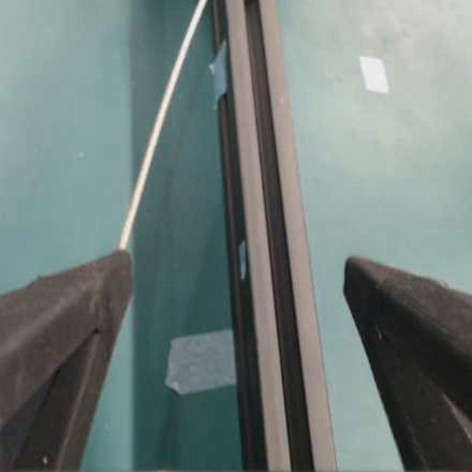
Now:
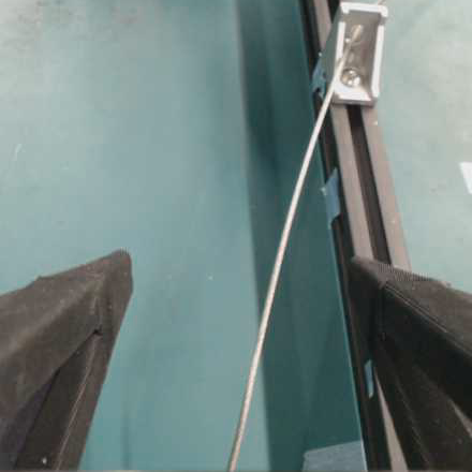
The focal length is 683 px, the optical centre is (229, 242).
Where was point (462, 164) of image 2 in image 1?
[362, 59]
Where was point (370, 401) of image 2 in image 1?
[242, 284]
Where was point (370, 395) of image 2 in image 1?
[242, 277]
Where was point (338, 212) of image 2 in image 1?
[224, 90]
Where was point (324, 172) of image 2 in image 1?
[213, 44]
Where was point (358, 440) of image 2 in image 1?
[228, 330]
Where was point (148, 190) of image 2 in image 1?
[15, 54]
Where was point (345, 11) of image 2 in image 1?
out of view
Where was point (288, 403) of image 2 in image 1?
[157, 291]
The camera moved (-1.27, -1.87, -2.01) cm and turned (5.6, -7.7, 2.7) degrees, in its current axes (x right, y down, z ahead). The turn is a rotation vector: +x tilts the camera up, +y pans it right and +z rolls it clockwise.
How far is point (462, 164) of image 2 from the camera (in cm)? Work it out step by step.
In image 1: (362, 59)
Lens distortion: small
Corrected for the turn = (362, 59) rotated by (-5.6, 7.7, -2.7) degrees = (449, 116)
Shift in y = 116 - 164 = -48 px
Pixels from centre = 116 - 242 = -126 px
Depth = (focal length * move down - pixels from centre * move ahead) / shift = (683 * (-1.87) - (-126) * (-2.01)) / (-48) = (-1277.21 - 253.26) / (-48) = -1530.47 / (-48) = 31.9 cm
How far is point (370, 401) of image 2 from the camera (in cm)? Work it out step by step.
In image 1: (242, 284)
Lens distortion: small
Corrected for the turn = (242, 284) rotated by (-5.6, 7.7, -2.7) degrees = (339, 350)
Shift in y = 350 - 401 = -51 px
Pixels from centre = 350 - 242 = 108 px
Depth = (focal length * move down - pixels from centre * move ahead) / shift = (683 * (-1.87) - 108 * (-2.01)) / (-51) = (-1277.21 - (-217.08)) / (-51) = -1060.13 / (-51) = 20.8 cm
